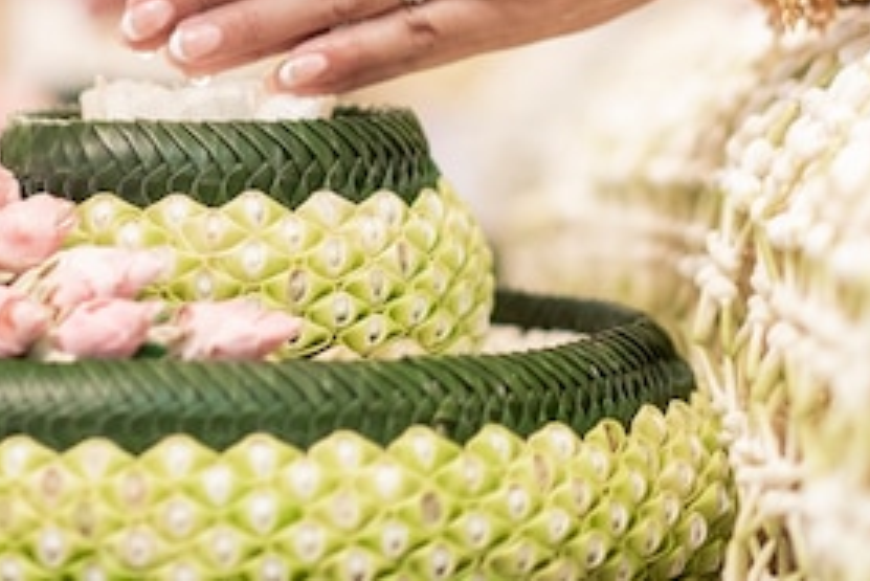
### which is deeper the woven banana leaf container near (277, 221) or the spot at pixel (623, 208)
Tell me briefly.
The spot at pixel (623, 208) is more distant.

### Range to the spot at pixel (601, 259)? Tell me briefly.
The spot at pixel (601, 259) sits about 107 centimetres away.

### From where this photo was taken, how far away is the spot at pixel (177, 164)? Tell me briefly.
Approximately 83 centimetres.

